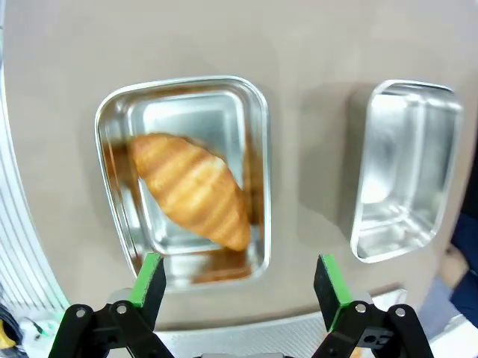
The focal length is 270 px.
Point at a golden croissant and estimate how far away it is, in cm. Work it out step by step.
Location: (195, 189)
Opposite edges: (163, 210), (228, 168)
Size in pixels = sqrt((228 - 163)^2 + (210 - 168)^2) = 77 px
Real size: about 6.7 cm
Depth = focal length * real size / size in pixels = 270 * 6.7 / 77 = 23.5 cm
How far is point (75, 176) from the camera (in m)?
0.24
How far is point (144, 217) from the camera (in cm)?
26.1
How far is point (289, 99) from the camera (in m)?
0.24
